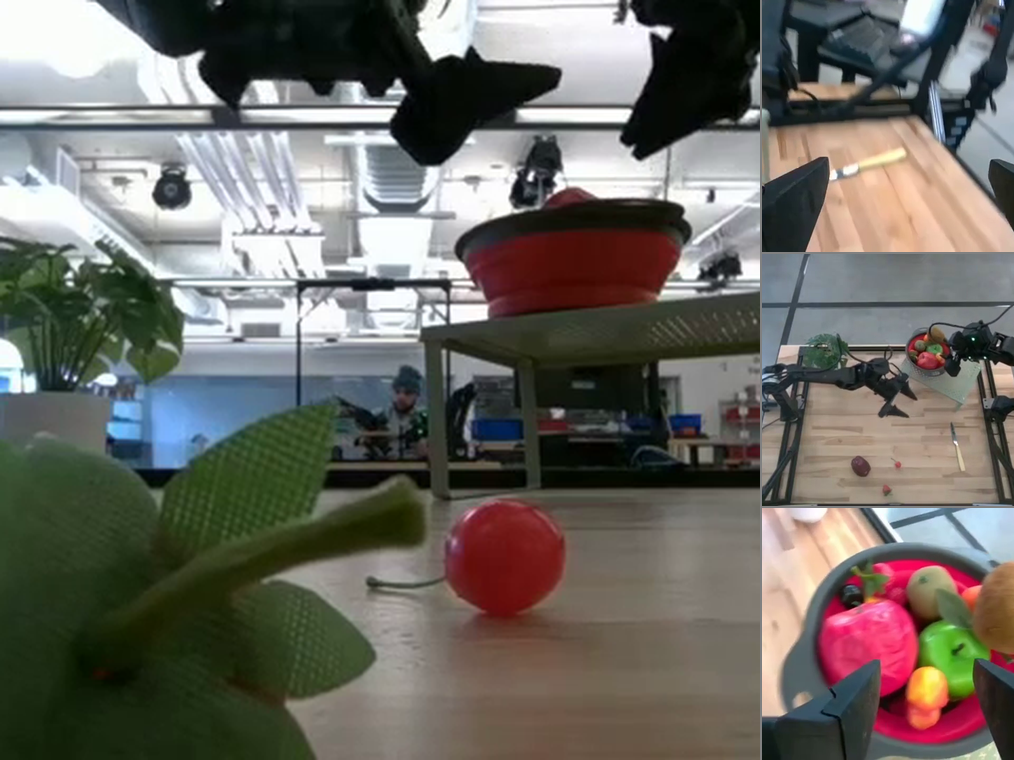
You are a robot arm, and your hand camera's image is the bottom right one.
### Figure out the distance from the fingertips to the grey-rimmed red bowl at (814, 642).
111 millimeters

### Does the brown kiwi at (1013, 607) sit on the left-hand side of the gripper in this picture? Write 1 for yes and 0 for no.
0

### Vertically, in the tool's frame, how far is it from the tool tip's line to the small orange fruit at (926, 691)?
down 45 millimeters

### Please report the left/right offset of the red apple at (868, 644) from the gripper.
left 39 millimeters

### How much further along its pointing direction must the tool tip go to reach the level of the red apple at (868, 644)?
46 millimeters

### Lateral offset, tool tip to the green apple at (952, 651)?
right 26 millimeters

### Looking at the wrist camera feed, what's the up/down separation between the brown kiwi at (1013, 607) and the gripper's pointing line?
up 15 millimeters

